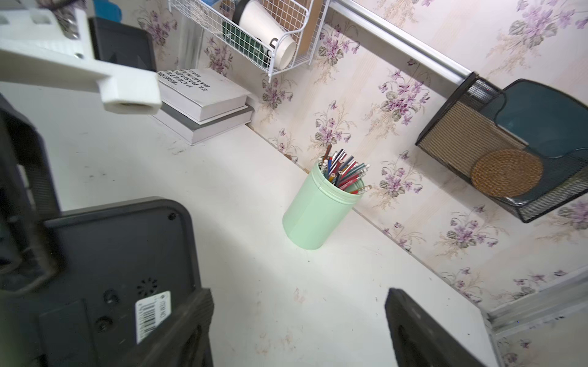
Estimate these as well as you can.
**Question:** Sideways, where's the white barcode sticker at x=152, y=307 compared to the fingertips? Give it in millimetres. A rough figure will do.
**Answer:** left: 94 mm

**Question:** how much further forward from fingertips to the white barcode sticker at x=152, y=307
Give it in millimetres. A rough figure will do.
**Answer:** 21 mm

